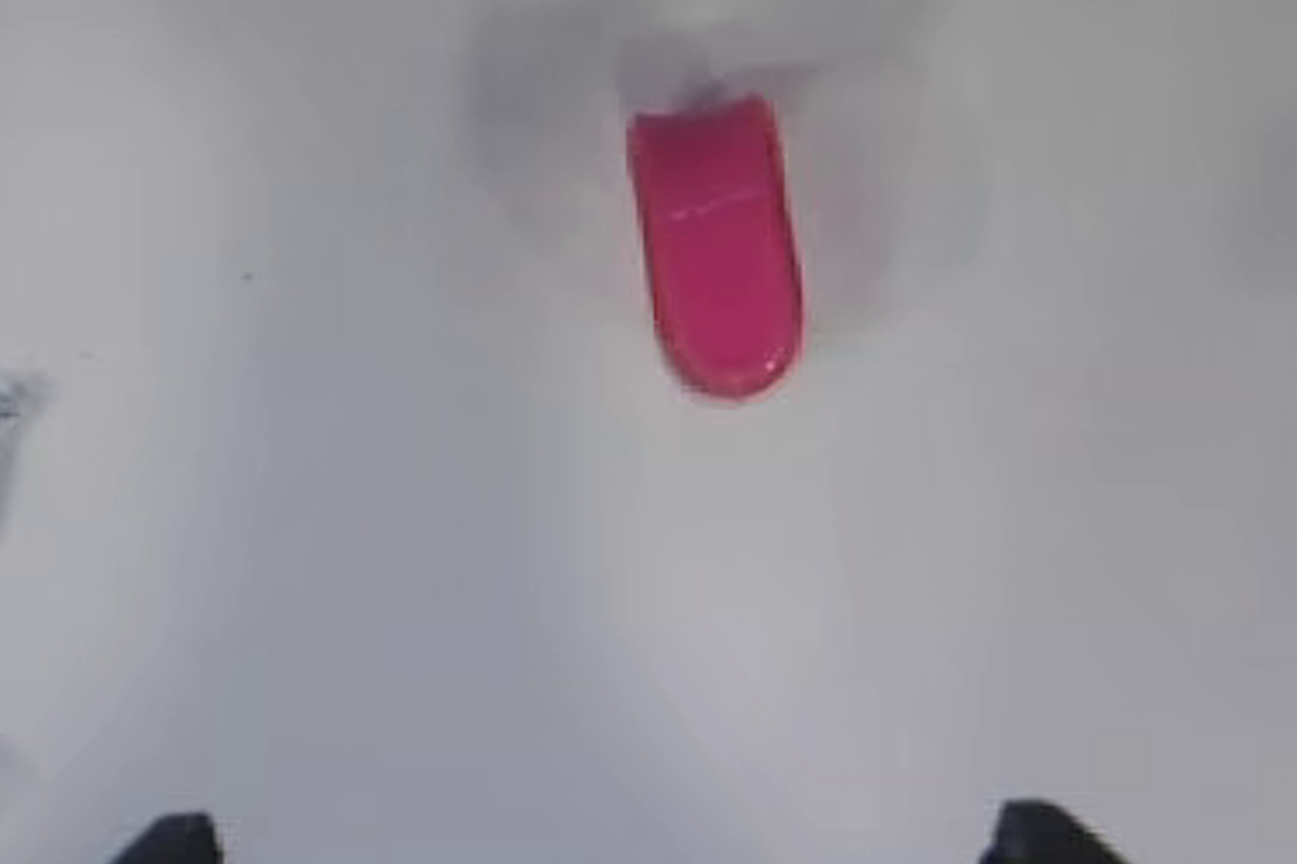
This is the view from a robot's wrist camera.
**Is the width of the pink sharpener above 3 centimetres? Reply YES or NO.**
NO

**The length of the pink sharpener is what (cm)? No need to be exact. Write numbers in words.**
four centimetres

